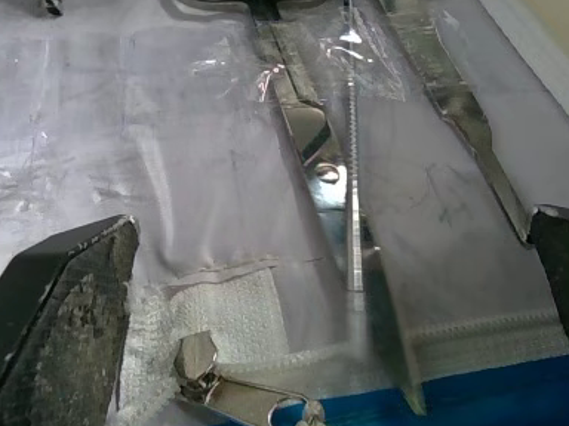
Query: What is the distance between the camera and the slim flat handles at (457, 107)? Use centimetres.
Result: 12.9 centimetres
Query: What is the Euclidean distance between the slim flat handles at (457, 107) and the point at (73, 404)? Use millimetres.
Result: 95 millimetres
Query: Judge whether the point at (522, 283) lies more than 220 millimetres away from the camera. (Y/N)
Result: N
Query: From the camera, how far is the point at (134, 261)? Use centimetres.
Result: 9.9 centimetres
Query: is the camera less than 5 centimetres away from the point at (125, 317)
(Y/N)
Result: N
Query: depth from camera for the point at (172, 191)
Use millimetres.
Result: 113 millimetres
